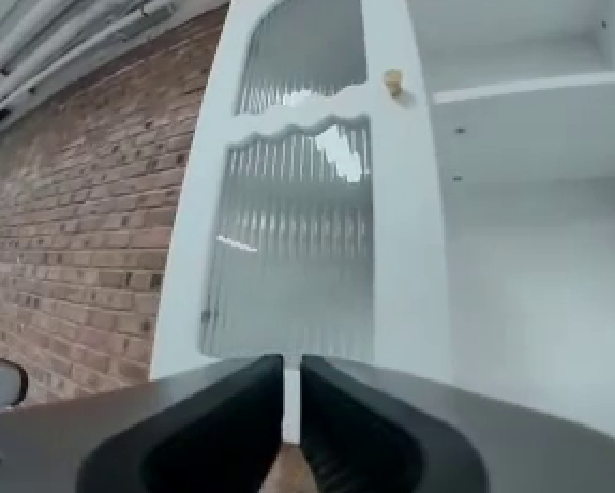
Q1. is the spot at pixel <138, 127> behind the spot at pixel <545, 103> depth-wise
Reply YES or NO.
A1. YES

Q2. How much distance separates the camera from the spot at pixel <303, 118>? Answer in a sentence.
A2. The picture puts the spot at pixel <303, 118> at a depth of 336 mm.

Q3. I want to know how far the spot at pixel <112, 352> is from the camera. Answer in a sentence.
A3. Relative to the camera, the spot at pixel <112, 352> sits at a depth of 785 mm.

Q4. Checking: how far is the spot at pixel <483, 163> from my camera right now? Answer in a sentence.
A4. The spot at pixel <483, 163> lies at roughly 405 mm from the camera.

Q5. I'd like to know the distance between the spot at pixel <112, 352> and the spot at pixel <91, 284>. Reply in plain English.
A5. Straight-line distance, the spot at pixel <112, 352> to the spot at pixel <91, 284>: 245 mm.

